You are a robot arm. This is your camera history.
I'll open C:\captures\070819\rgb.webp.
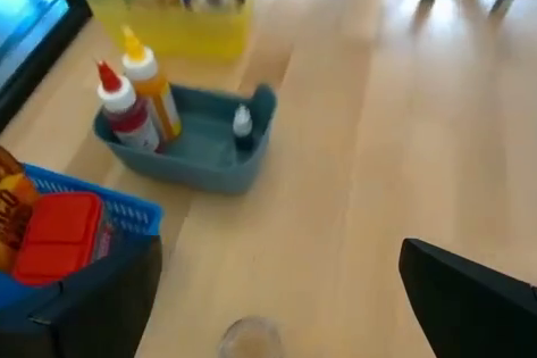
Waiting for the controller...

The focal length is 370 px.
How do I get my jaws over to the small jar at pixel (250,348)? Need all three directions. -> Left by 0.7 cm, down by 15.4 cm, forward by 12.4 cm.
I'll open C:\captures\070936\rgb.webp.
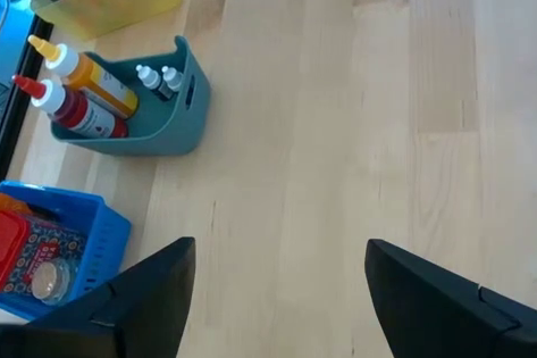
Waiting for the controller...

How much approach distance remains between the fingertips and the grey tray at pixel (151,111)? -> 30.5 cm.
